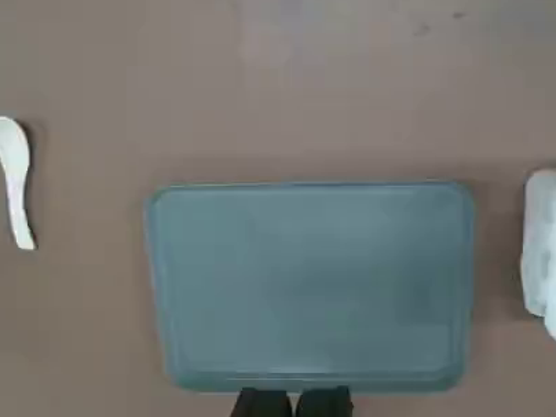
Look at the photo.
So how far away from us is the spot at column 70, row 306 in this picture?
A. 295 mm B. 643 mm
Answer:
B. 643 mm
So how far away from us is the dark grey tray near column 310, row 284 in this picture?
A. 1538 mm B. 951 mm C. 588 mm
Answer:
C. 588 mm
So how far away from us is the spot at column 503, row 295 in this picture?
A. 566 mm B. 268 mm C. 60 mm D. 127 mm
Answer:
A. 566 mm
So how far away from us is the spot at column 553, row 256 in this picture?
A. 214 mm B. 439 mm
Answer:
B. 439 mm
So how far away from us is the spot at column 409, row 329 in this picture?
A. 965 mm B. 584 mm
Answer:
B. 584 mm
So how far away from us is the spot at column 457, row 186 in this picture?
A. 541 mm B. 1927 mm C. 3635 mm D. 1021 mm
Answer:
A. 541 mm
